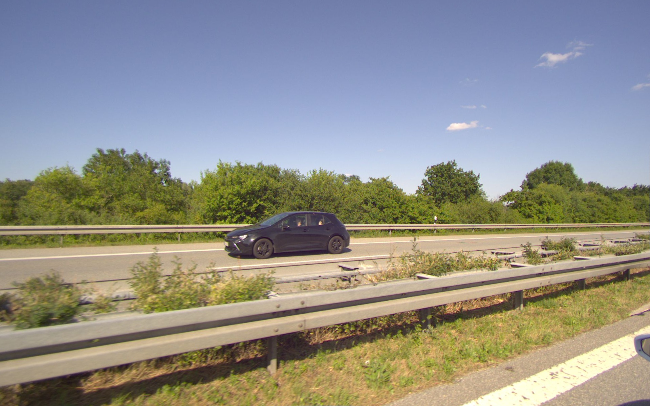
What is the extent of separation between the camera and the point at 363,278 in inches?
185

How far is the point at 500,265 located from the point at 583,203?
45967 mm

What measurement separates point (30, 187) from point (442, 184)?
1608 inches

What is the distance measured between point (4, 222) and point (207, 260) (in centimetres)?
1078

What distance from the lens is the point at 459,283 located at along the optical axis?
3917mm

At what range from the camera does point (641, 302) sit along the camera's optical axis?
17.6ft

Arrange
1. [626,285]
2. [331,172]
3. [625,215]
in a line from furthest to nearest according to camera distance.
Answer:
[625,215]
[331,172]
[626,285]

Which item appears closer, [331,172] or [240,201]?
[240,201]

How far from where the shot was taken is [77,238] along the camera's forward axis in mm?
15236

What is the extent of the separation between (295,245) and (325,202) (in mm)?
11476

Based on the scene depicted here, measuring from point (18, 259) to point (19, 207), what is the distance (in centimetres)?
764

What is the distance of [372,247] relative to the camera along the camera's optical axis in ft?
40.8

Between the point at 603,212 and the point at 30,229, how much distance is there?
172 ft

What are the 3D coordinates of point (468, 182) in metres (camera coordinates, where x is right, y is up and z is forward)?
(18.59, 2.87, 44.03)

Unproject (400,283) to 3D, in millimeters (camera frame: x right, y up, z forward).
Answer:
(742, -761, 3384)

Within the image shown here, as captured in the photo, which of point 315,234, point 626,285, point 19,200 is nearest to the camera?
point 626,285

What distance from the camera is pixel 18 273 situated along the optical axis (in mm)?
7360

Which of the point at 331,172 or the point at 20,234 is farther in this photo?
the point at 331,172

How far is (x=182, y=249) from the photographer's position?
37.8 feet

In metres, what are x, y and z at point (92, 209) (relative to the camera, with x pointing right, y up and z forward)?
(-11.87, -0.20, 16.81)

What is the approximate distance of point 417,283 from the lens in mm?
3498

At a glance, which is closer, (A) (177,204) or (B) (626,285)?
(B) (626,285)

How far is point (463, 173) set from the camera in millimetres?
44750
